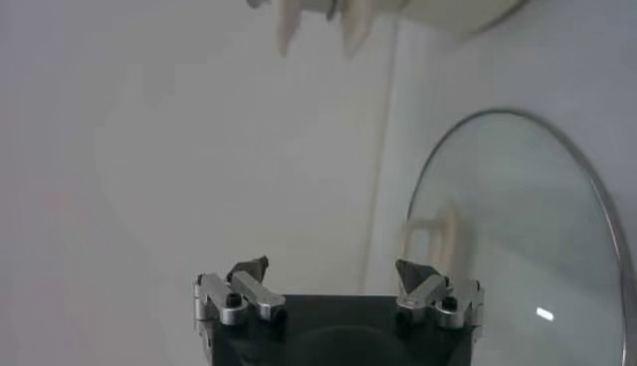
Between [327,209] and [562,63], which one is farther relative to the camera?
[327,209]

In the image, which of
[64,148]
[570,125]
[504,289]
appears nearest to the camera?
[570,125]

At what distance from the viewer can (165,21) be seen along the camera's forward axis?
51.4cm

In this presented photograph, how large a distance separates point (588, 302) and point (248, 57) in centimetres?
52.7

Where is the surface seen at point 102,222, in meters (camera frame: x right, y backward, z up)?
(-0.375, -0.559, -0.065)

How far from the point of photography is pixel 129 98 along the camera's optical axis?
528 mm

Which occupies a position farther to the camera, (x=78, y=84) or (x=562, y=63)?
(x=78, y=84)

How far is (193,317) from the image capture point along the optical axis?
23.49 inches

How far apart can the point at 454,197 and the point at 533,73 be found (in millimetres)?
129

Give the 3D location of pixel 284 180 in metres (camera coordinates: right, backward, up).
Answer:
(-0.063, -0.577, 0.007)

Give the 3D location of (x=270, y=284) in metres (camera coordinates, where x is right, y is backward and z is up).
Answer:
(-0.091, -0.600, -0.184)

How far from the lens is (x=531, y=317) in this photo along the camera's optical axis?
213 mm

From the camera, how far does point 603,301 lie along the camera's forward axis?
17.0 centimetres

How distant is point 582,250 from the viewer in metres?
0.183

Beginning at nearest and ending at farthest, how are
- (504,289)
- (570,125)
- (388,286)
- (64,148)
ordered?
(570,125)
(504,289)
(388,286)
(64,148)

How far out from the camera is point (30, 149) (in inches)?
20.52

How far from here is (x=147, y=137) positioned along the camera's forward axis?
0.544 meters

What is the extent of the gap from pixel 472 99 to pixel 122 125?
520 mm

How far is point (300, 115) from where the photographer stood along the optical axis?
0.564m

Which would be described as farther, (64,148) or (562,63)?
(64,148)

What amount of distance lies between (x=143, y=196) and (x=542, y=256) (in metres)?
0.567

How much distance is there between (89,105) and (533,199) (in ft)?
2.007

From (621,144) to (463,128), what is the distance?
6.00 inches
